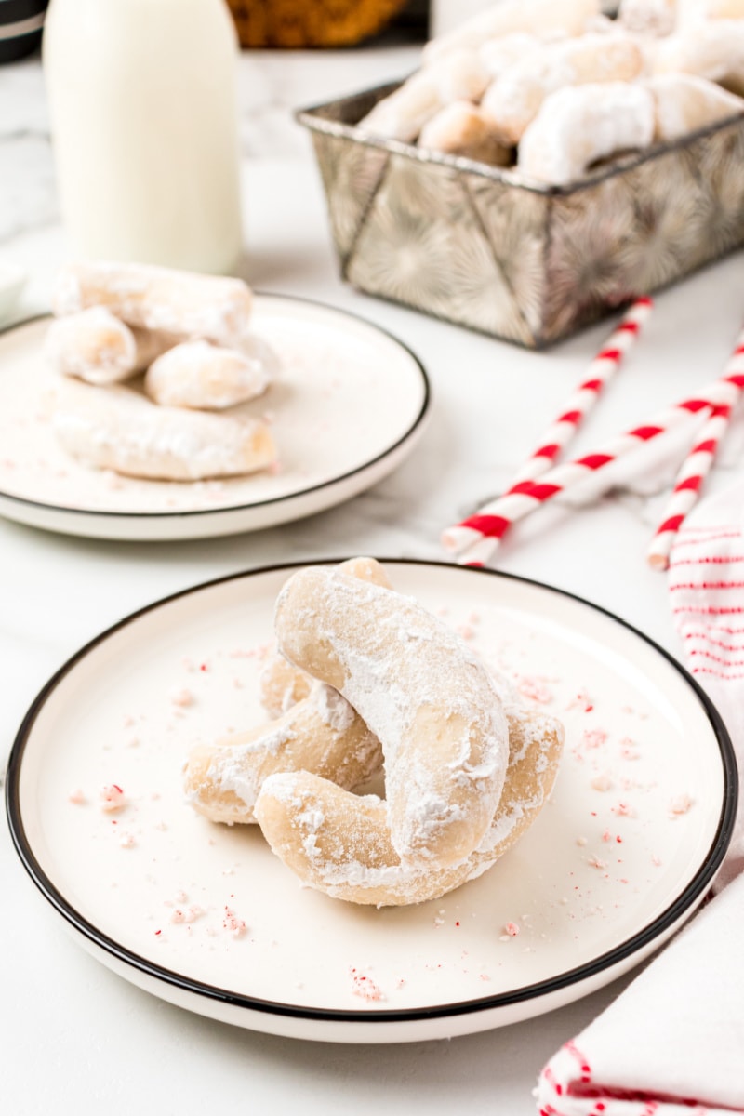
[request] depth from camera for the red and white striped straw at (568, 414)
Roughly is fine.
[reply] About 64 cm.
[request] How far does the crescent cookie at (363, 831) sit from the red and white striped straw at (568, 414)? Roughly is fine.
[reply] About 26 cm.
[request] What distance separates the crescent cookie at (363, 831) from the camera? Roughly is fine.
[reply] About 42 cm.
